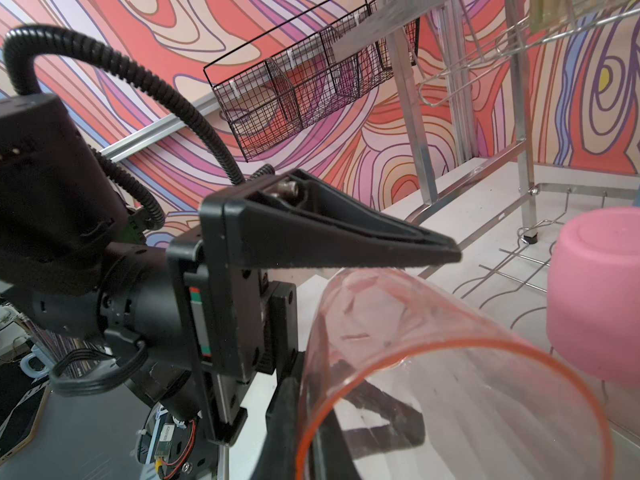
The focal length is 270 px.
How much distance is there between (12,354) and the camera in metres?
0.82

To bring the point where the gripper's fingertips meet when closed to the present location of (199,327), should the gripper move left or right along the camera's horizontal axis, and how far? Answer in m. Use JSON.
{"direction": "left", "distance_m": 0.036}

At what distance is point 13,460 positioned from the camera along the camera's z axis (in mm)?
450

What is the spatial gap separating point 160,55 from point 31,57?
534 millimetres

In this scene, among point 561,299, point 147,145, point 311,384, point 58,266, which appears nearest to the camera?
point 311,384

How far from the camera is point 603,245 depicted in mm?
187

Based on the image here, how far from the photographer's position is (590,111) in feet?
1.65

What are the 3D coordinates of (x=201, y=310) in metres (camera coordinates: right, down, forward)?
(-0.042, 0.023, 0.093)

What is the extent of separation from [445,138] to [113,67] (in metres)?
0.80

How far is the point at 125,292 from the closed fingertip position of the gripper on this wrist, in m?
0.09

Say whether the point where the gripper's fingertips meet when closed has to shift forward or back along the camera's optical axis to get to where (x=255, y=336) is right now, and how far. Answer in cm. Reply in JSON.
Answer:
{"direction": "forward", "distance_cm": 1.8}

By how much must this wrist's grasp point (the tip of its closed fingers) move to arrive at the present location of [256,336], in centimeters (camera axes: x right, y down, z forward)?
(-1.9, -1.1, 1.9)

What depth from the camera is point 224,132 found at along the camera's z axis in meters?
0.56

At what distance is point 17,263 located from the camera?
0.10 meters

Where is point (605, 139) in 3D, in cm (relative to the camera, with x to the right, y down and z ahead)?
(48.4, -16.1, 49.7)

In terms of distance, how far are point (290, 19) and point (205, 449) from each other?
691 mm

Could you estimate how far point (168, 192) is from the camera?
57.5 cm

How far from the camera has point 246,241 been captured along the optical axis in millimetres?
80

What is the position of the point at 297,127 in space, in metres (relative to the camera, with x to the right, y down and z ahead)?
(-0.052, -0.234, 0.591)

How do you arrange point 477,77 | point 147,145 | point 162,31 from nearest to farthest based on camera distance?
point 162,31 → point 147,145 → point 477,77

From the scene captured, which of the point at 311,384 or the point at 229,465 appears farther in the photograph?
the point at 229,465

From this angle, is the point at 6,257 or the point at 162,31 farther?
the point at 162,31

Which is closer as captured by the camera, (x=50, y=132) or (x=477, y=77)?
(x=50, y=132)

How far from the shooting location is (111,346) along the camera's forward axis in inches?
4.71

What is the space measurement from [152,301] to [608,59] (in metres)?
0.68

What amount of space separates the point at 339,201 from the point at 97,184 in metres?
0.11

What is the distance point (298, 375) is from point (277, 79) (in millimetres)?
544
